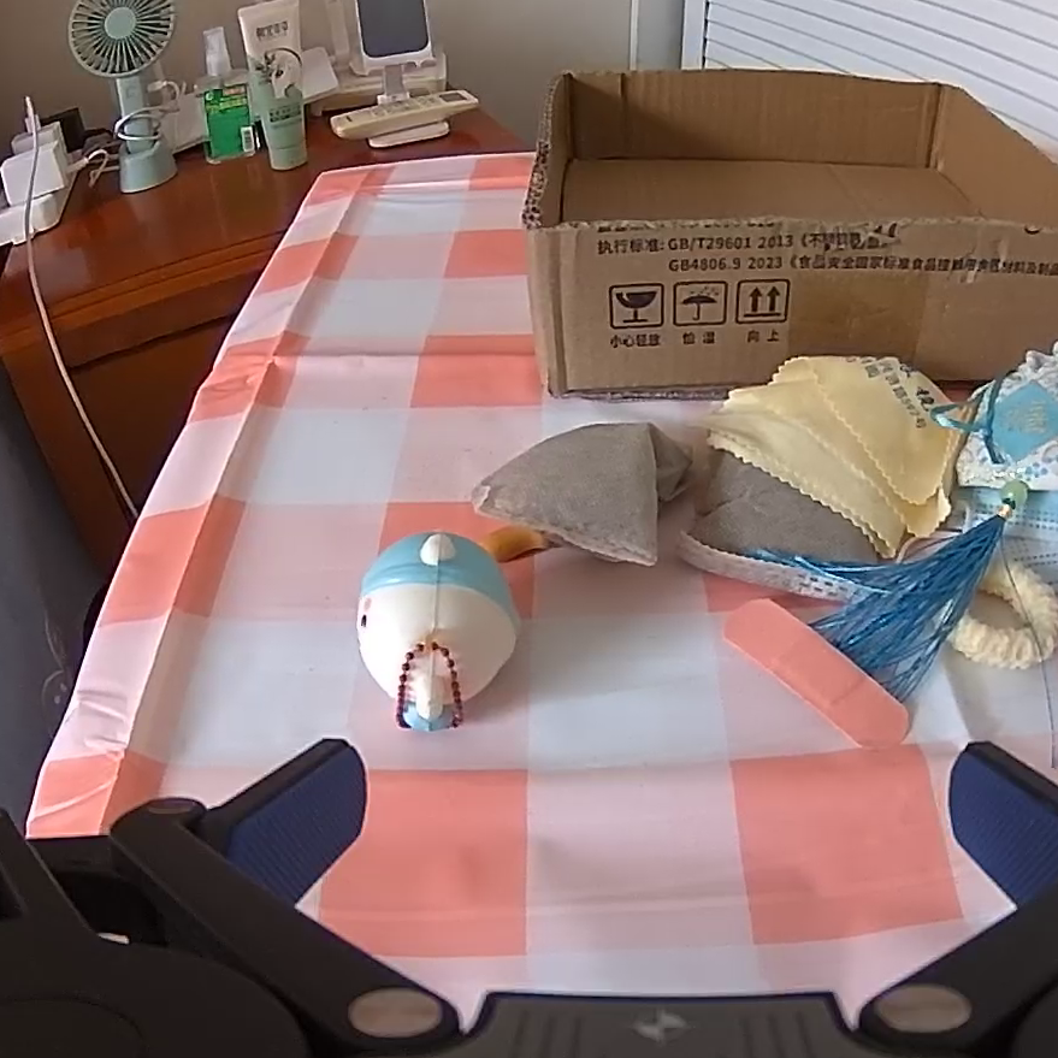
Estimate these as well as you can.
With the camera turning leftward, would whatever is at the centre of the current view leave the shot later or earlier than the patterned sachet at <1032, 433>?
later
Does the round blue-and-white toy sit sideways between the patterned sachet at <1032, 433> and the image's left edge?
yes
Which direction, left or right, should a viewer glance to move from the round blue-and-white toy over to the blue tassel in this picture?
right
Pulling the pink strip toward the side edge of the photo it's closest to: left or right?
right
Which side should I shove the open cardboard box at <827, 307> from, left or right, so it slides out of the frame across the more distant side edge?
right
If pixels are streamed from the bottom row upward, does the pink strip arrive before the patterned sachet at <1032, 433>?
yes
